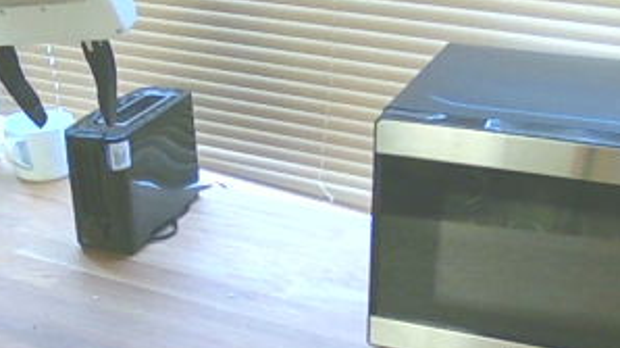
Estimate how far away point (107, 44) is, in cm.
81.0
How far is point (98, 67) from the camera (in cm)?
81.6
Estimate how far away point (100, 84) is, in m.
0.828
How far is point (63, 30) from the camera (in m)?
0.788
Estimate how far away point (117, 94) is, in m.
0.850
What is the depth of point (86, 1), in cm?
76.2
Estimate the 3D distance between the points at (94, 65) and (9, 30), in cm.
8.5
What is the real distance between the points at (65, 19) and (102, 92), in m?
0.080
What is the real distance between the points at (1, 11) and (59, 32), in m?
0.058
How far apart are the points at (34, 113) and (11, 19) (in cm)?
10.7
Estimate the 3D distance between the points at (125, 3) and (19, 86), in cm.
16.4
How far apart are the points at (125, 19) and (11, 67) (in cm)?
15.2
